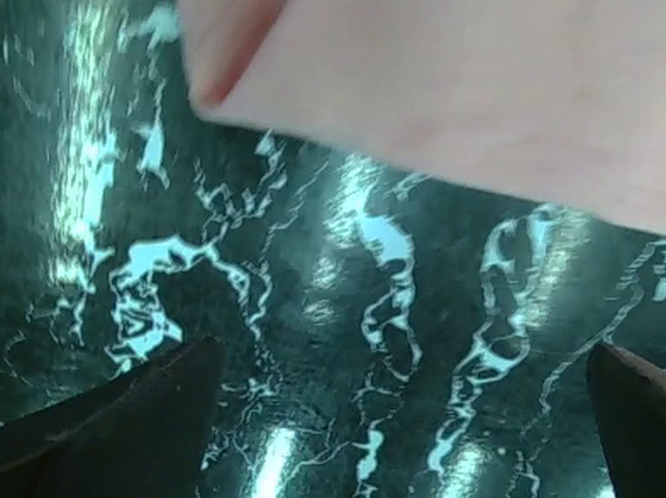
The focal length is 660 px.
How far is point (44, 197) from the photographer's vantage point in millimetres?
229

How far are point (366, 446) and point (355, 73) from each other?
0.536ft

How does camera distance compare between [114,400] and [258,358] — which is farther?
[258,358]

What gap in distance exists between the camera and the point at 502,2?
21.4 cm

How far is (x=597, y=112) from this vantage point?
23.1 centimetres

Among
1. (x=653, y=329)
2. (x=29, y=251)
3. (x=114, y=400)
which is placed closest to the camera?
(x=114, y=400)

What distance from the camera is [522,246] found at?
25.6cm

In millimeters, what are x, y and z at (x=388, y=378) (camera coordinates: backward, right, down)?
(-277, 24, 55)

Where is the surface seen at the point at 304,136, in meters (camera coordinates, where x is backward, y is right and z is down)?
(-0.222, -0.009, -0.037)

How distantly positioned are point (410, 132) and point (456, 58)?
2.9cm

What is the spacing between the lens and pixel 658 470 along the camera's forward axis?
0.340 ft

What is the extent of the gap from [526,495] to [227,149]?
22.4 centimetres

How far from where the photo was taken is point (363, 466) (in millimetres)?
297

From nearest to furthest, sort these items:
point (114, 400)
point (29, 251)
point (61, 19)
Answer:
point (114, 400), point (61, 19), point (29, 251)

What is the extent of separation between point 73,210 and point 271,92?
0.079 metres

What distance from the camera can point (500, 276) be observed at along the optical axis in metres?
0.261

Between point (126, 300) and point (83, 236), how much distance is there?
2.8cm

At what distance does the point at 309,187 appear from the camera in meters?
0.236

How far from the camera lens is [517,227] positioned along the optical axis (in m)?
0.252

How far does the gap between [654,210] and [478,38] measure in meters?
0.102

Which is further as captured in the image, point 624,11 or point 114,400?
point 624,11

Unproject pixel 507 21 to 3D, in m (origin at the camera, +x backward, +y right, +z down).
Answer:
(-0.217, 0.058, -0.076)

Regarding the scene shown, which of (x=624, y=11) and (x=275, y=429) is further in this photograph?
(x=275, y=429)
